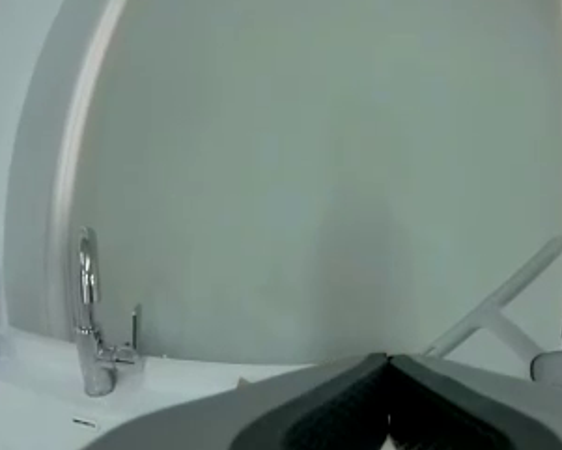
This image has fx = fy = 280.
> Compute the depth of the spot at pixel (527, 21) in camera coordinates. (in centimeters)
Around 61.2 cm.
> Is the gap between the camera and the spot at pixel (359, 185) smaller than 100 cm? Write 1 for yes and 0 for no.
1
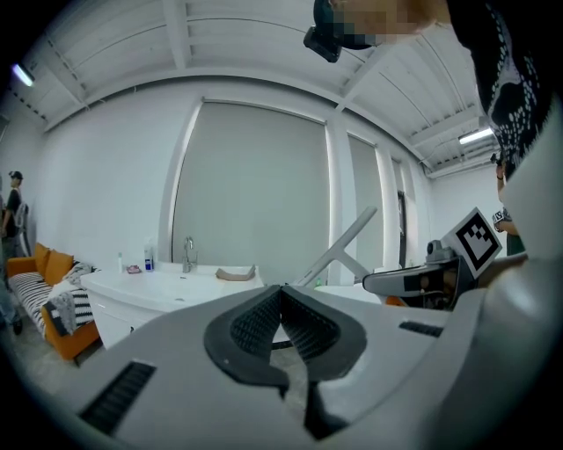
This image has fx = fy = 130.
> Compute the depth of the spot at pixel (294, 216) in camera coordinates. (in centimeters)
Around 128.1 cm.
> Is the gap between the camera and the spot at pixel (219, 183) smaller than 240 cm? Write 1 for yes and 0 for no.
1
